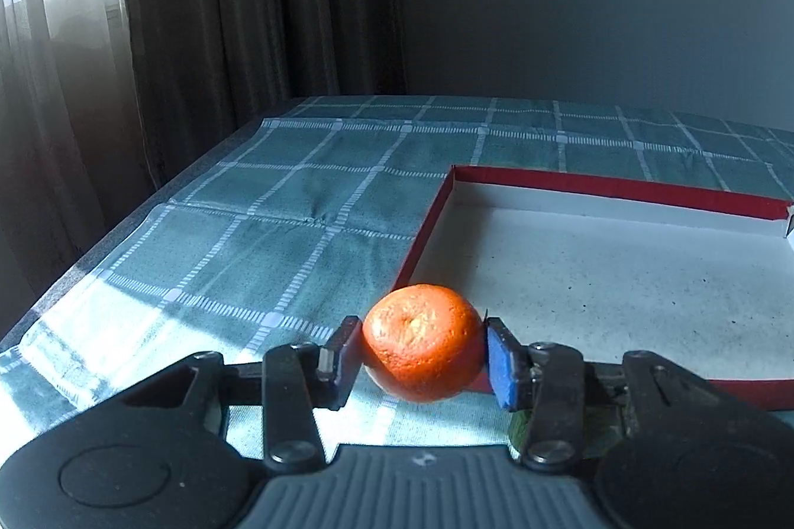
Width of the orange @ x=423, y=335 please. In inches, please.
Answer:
1.3
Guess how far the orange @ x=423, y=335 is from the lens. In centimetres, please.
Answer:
12.2
